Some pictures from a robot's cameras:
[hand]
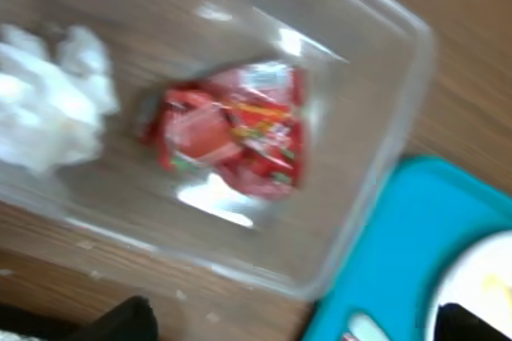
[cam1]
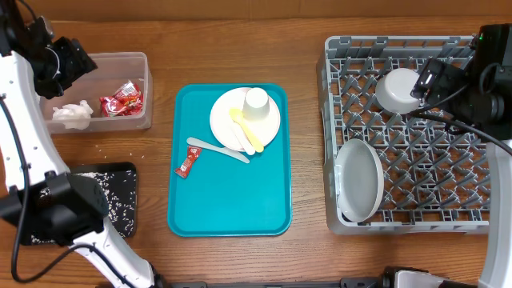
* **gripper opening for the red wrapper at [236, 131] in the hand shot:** 10.7 centimeters
